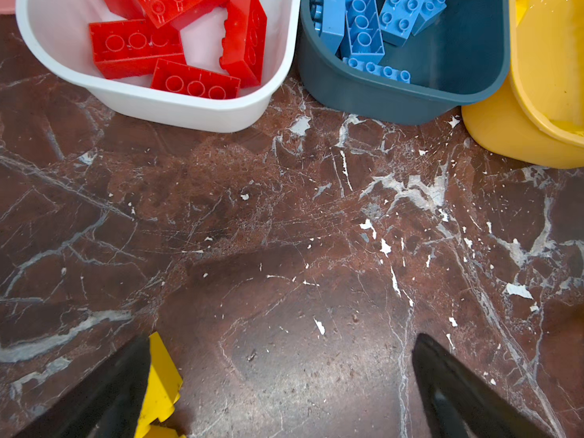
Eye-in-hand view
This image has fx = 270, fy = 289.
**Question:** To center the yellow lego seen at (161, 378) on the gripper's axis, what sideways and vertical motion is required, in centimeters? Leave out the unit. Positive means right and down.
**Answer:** (-7.2, 7.7)

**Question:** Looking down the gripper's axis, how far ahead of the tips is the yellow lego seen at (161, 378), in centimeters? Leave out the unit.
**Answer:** 4.0

